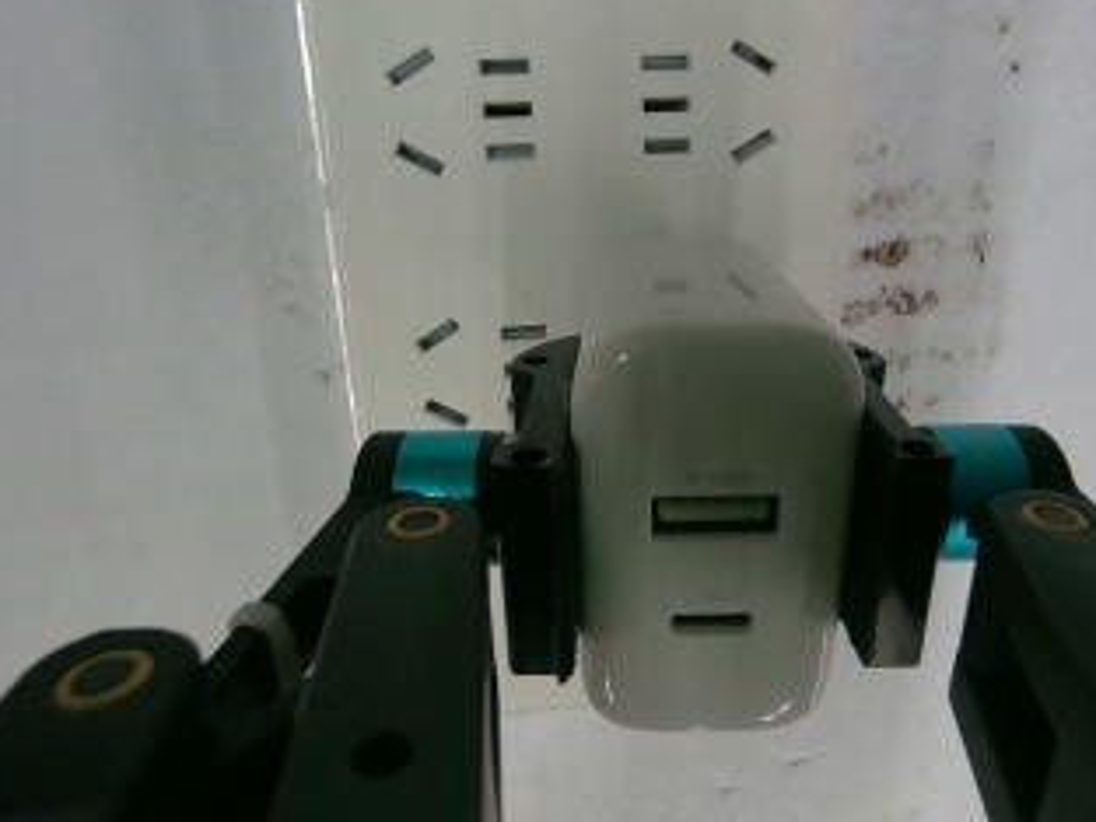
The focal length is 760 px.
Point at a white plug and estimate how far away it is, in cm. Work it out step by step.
Position in the image: (716, 404)
Edges: (579, 486), (849, 486)
Size in pixels = 849 - 579 = 270 px
Physical size ≈ 3.1 cm
Distance = focal length × physical size / size in pixels = 760 × 3.1 / 270 = 8.7 cm
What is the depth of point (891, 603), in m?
0.084
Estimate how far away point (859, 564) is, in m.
0.088
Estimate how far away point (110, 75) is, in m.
0.136
